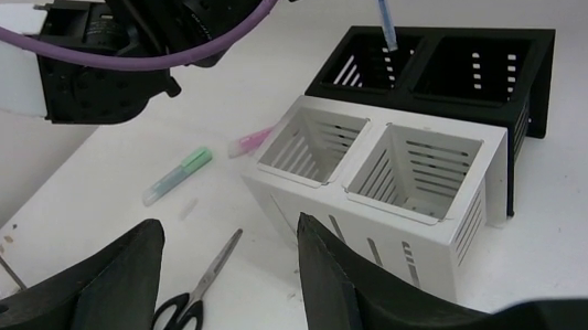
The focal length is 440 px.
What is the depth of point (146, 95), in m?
0.276
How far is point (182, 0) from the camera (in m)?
0.251
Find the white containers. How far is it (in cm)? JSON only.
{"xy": [386, 216], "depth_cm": 30.5}
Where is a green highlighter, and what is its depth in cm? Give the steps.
Position in the image: (179, 176)
Endpoints: (142, 201), (210, 150)
Size in pixels = sqrt((210 - 142)^2 + (201 - 150)^2) = 85 px
Actual size: about 12.2 cm
Distance = focal length * actual size / size in pixels = 440 * 12.2 / 85 = 63.2 cm
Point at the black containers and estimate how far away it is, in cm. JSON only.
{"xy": [508, 51], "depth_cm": 37.2}
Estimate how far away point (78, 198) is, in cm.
70.7
